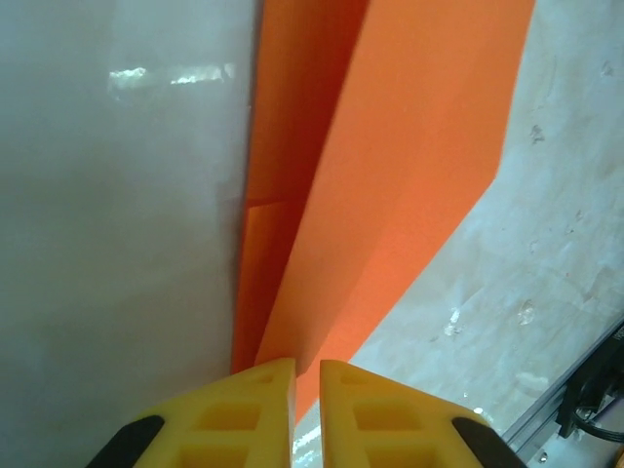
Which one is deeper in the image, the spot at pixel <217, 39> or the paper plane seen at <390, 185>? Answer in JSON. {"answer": "paper plane seen at <390, 185>"}
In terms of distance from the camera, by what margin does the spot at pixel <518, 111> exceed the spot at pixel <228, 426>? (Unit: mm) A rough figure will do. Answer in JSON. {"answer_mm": 58}
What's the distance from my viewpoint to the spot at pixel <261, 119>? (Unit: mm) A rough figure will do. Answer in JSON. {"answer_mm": 74}
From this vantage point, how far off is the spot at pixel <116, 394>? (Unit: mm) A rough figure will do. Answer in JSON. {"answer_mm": 76}
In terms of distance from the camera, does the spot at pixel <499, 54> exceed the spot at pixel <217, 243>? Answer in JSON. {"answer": true}
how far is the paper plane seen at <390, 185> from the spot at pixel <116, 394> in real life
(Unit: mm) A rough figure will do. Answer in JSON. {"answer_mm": 78}
